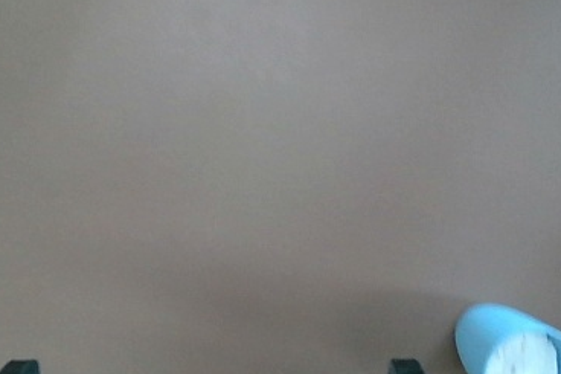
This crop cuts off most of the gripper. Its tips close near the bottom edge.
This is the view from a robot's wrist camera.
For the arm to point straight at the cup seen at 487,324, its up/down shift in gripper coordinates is 0.114 m down.
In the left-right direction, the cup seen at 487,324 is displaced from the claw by 0.206 m to the right.
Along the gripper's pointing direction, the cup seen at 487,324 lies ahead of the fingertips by 0.322 m.
